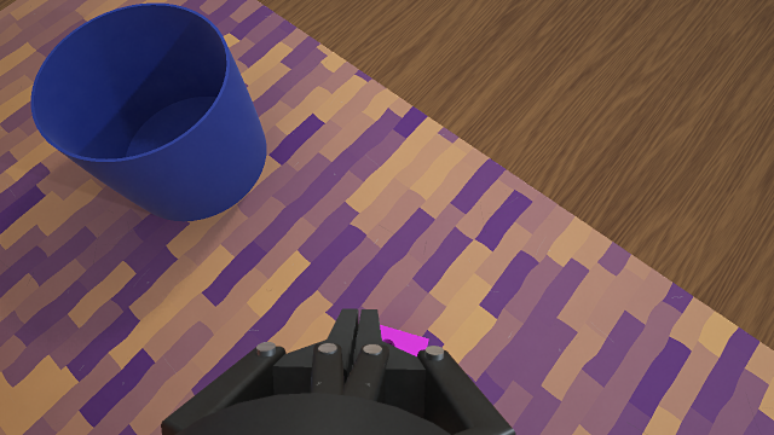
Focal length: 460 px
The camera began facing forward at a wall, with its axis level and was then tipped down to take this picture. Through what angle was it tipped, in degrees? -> approximately 67 deg
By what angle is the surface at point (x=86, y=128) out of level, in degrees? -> approximately 88 deg
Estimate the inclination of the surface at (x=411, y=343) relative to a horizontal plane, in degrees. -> approximately 0 deg
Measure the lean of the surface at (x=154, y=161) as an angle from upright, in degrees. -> approximately 0 deg
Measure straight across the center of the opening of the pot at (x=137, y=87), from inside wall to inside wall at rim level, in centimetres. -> approximately 16.0 cm
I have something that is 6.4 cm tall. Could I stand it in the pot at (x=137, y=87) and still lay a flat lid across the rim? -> yes
